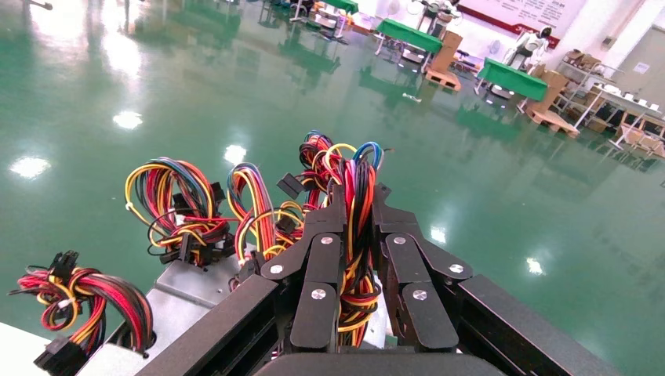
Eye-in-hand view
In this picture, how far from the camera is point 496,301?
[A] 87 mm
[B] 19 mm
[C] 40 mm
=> A
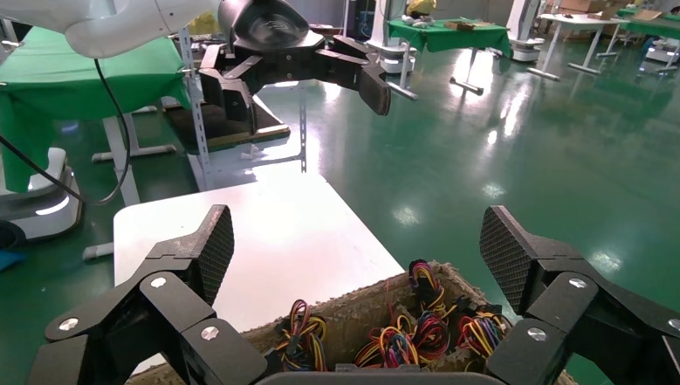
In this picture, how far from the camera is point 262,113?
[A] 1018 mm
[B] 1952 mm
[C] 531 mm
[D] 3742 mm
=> B
